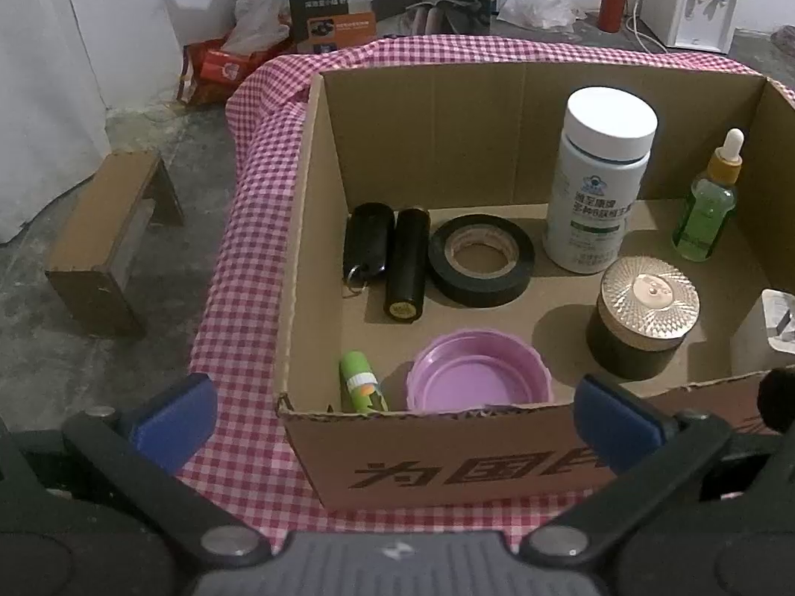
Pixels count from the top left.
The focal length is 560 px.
If the photo were rotated 90 degrees clockwise, which would be further left: the white jar or the purple lid? The purple lid
Which side of the white jar, right or left from the camera's view, can a gripper come in from sideways with no risk of bumping the purple lid? Right
Suppose the white jar gets bumped rightward in the photo. Does that move it toward the centre? No
If this photo were flipped top-to-bottom, on which side of centre would the green dropper bottle at x=711, y=195 be: left or right? Right
